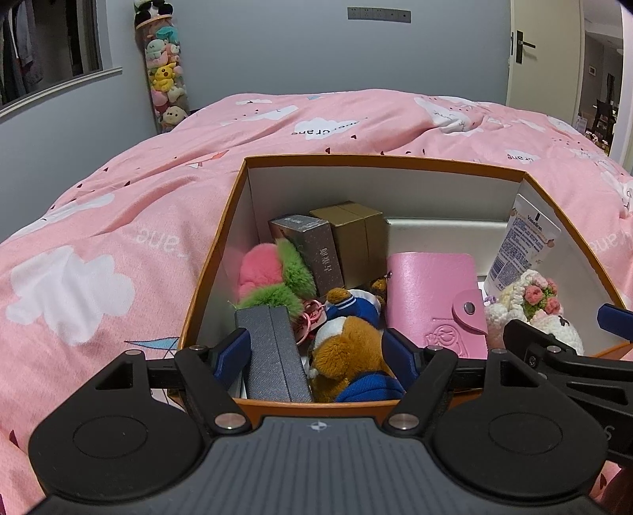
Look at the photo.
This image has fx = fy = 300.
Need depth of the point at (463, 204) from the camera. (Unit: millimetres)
About 291 mm
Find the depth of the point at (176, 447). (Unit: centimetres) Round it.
About 5 cm
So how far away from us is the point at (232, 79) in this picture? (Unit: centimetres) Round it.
About 173 cm
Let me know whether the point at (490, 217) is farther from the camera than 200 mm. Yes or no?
Yes
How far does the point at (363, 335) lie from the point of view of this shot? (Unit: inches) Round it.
About 7 in
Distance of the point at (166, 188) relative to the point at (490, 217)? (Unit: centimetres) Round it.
About 41 cm
